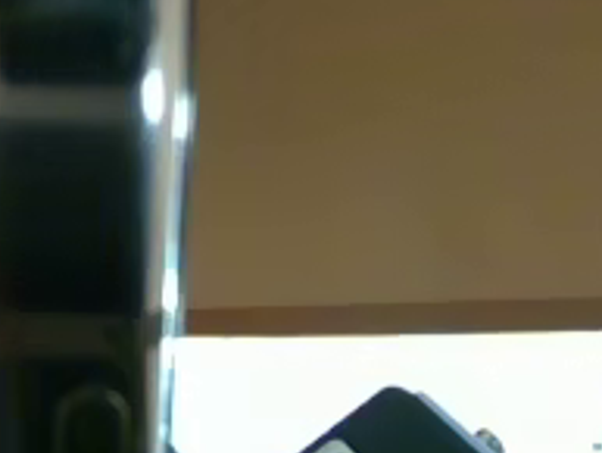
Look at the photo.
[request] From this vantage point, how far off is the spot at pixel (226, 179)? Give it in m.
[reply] Approximately 0.920 meters.
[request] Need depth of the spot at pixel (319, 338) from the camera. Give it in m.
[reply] Approximately 0.977 meters.
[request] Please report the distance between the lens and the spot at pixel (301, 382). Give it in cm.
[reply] Approximately 227.4 centimeters.
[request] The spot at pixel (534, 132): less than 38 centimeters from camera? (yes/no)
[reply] No.
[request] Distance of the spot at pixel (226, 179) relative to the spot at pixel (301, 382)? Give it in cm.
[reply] Approximately 140.6 centimeters.
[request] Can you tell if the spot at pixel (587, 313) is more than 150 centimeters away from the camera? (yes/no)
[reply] No.
